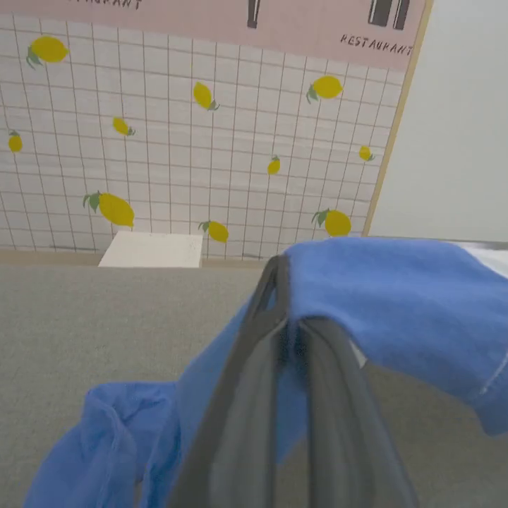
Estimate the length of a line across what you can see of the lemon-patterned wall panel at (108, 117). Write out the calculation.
Real span ≈ 53.5 cm
Edges: (96, 251), (117, 28)
Apparent span = √((117 - 96)² + (251 - 28)²) = 224 px
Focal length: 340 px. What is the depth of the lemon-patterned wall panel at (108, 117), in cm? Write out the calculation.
Depth = focal length · real span / apparent span = 340 · 53.5 / 224 = 81.2 cm
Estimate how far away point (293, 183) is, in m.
0.90
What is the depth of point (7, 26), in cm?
64.5
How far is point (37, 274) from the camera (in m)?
0.39
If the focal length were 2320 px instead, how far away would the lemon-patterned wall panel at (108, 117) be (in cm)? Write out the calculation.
Depth = focal length · real span / apparent span = 2320 · 53.5 / 224 = 554.1 cm
